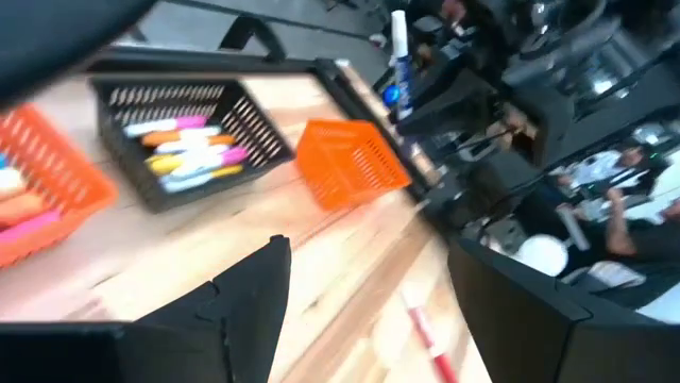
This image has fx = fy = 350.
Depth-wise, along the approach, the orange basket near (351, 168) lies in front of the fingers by 40.9 cm.
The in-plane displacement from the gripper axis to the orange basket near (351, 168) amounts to 0.2 cm right and 8.6 cm down.
